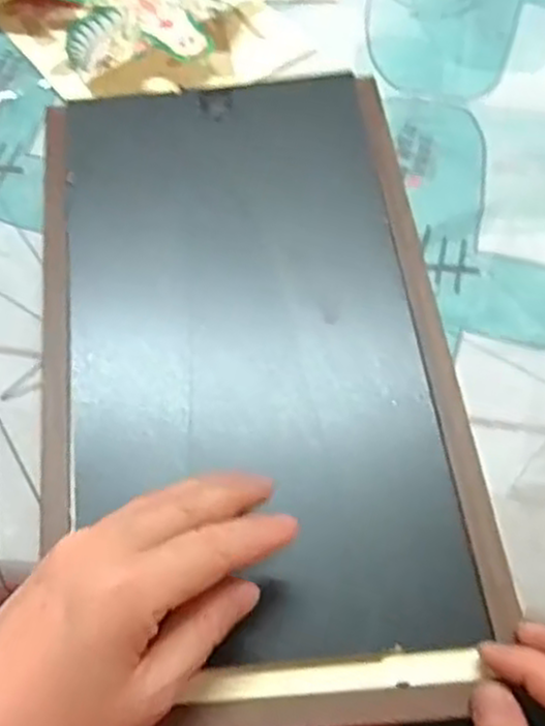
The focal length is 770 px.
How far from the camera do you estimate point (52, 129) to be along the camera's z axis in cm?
44.3

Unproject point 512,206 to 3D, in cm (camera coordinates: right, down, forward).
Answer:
(14.3, -9.6, 49.2)

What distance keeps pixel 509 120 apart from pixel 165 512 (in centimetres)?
38.0

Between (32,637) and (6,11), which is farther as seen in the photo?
(6,11)

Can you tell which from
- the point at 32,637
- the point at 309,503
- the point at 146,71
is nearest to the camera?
the point at 32,637

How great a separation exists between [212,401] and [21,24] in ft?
1.21

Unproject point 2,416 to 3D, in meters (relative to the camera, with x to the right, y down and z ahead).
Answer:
(-0.150, 0.029, 0.408)

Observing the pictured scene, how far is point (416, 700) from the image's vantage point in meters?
0.32

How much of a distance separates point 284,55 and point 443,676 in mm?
420

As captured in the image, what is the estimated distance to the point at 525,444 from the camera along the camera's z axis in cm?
41.7

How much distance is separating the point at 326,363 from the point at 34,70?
1.074 ft

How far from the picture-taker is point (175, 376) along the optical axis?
1.238ft

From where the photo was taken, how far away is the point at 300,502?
356 mm

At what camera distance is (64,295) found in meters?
0.39

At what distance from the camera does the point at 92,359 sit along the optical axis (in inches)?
14.85

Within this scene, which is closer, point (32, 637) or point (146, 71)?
point (32, 637)

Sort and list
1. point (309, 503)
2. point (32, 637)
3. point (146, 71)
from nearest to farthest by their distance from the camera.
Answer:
point (32, 637)
point (309, 503)
point (146, 71)

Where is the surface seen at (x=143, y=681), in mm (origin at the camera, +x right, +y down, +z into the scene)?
(-45, 108, 261)

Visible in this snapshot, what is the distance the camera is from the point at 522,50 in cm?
56.4

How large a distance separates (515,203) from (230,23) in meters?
0.24

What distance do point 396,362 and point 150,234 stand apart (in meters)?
0.15

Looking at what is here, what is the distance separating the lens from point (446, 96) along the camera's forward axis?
543 millimetres
